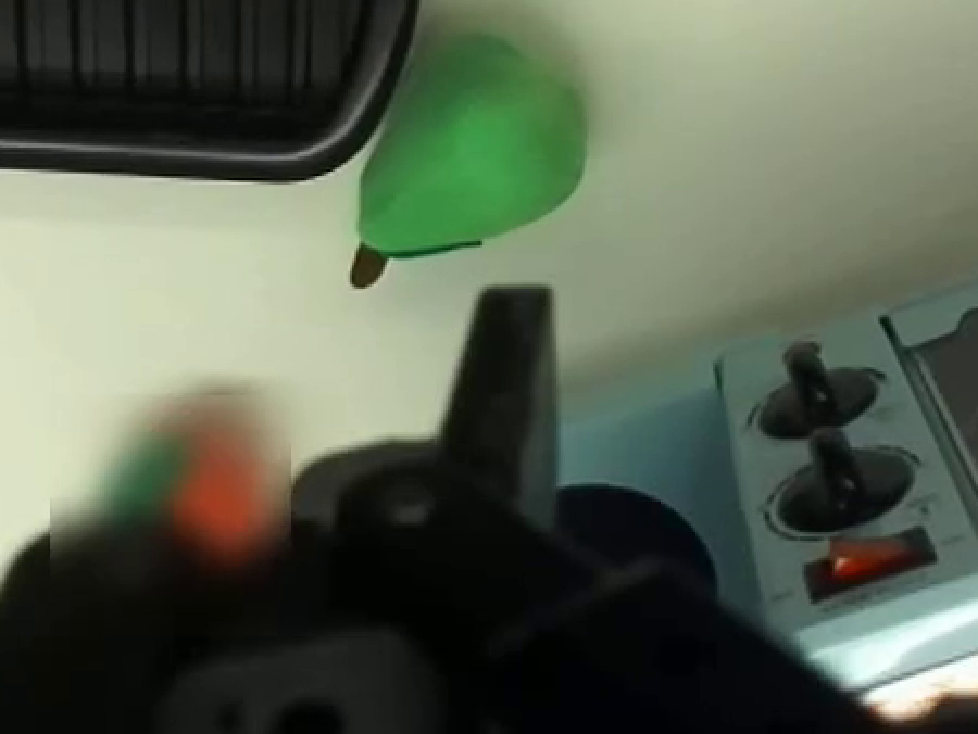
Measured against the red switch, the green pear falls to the left in the image.
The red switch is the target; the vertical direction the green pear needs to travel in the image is down.
